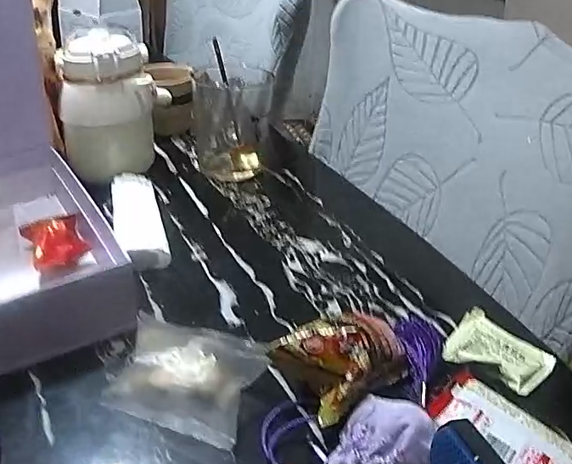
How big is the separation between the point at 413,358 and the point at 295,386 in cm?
7.8

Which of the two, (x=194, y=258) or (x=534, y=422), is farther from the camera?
(x=194, y=258)

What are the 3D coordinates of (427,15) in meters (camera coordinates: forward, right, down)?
(0.561, 0.171, -0.253)

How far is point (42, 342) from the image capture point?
0.311m

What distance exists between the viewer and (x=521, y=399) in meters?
0.329

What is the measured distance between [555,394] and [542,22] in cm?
155.8

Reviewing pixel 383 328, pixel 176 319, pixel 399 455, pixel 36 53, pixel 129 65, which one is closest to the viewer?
pixel 399 455

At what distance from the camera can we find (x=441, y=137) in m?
0.537

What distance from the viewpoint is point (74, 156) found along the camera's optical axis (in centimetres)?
49.2

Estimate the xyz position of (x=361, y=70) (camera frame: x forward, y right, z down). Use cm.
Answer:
(59.3, 9.3, -19.0)

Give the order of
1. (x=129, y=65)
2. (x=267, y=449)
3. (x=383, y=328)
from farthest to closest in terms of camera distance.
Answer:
1. (x=129, y=65)
2. (x=383, y=328)
3. (x=267, y=449)

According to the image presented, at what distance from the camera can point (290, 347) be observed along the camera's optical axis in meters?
0.295

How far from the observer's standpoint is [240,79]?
51.9 centimetres

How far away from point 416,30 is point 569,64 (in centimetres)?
18.3

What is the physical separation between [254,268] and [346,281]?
77mm

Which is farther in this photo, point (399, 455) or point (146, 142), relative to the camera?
point (146, 142)

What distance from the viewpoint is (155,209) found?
0.461 m

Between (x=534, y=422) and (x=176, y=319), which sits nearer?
(x=534, y=422)

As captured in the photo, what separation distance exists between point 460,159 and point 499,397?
275 millimetres

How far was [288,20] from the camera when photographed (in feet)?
2.213

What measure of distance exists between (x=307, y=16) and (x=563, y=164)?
41.0 centimetres

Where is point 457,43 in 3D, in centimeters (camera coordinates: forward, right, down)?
(53.4, 19.5, -20.9)

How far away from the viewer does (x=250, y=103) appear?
1.651 feet
